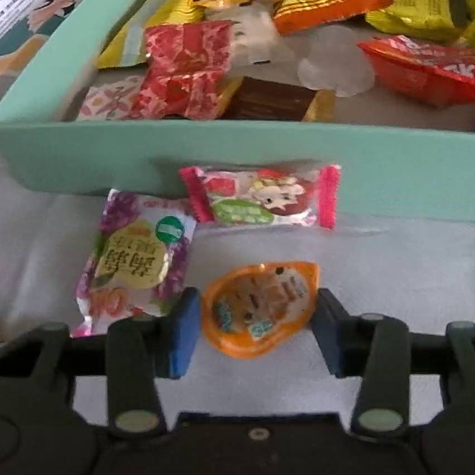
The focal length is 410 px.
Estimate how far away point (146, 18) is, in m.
0.290
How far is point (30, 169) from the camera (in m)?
0.214
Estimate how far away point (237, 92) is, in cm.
24.3
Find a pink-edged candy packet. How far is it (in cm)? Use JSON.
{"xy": [263, 197], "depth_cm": 17.2}
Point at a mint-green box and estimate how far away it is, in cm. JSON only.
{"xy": [408, 171], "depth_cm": 16.1}
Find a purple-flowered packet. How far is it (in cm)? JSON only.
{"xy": [135, 260], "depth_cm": 18.5}
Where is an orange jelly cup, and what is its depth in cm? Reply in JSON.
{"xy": [261, 305], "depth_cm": 14.2}
